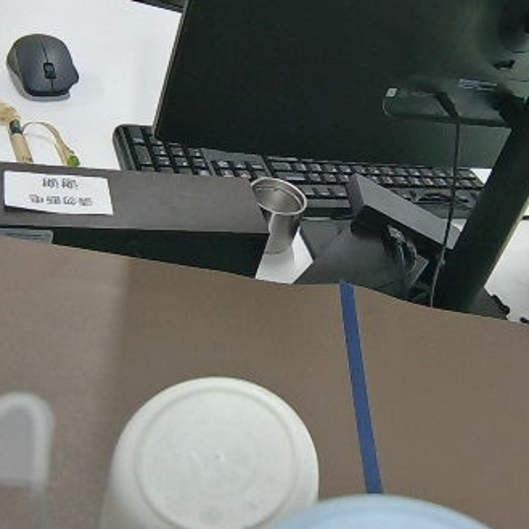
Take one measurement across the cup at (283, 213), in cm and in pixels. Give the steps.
True span: about 6.6 cm
Edge pixels: (276, 179), (290, 245)
Span in pixels = sqrt((290 - 276)^2 + (245 - 179)^2) = 67 px
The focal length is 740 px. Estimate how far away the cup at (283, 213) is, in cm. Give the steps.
Depth = focal length * true span / span in pixels = 740 * 6.6 / 67 = 72.9 cm
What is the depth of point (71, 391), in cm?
39.8
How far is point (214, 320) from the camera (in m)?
0.472
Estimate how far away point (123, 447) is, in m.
0.199
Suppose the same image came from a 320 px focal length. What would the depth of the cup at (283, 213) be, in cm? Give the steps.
Depth = focal length * true span / span in pixels = 320 * 6.6 / 67 = 31.5 cm
